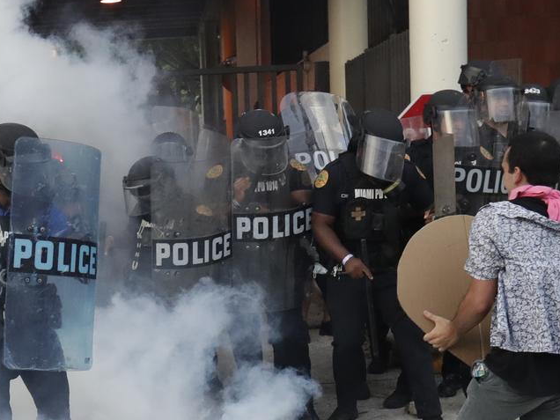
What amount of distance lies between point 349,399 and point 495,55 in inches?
481

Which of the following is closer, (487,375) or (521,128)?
(487,375)

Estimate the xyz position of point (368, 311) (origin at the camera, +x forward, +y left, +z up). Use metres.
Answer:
(5.69, -0.48, -0.55)

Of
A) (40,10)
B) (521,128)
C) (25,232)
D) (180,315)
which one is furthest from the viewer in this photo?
(40,10)

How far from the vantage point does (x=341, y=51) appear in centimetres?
1109

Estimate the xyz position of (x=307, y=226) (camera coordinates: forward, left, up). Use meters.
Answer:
(5.63, -0.15, -0.09)

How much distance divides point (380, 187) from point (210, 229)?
0.90 meters

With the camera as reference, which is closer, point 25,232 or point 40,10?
point 25,232

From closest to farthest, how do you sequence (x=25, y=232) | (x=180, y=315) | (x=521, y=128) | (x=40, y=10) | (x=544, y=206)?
(x=544, y=206) < (x=25, y=232) < (x=180, y=315) < (x=521, y=128) < (x=40, y=10)

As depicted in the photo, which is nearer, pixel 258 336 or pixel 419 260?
pixel 419 260

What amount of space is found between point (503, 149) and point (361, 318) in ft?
4.42

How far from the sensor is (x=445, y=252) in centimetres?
386

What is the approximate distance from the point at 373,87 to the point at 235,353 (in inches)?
186

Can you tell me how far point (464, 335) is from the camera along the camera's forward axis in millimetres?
3772

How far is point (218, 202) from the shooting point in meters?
5.27

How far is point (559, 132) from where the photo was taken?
21.0ft

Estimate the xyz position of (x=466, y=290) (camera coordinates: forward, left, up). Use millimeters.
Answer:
(3801, -676, -291)

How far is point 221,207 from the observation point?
529 cm

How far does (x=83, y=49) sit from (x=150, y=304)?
7.62 ft

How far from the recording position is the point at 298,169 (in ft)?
18.5

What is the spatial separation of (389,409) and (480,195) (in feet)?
4.29

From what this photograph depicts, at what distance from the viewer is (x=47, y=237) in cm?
407

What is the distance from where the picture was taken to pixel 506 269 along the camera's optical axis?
3.35 metres
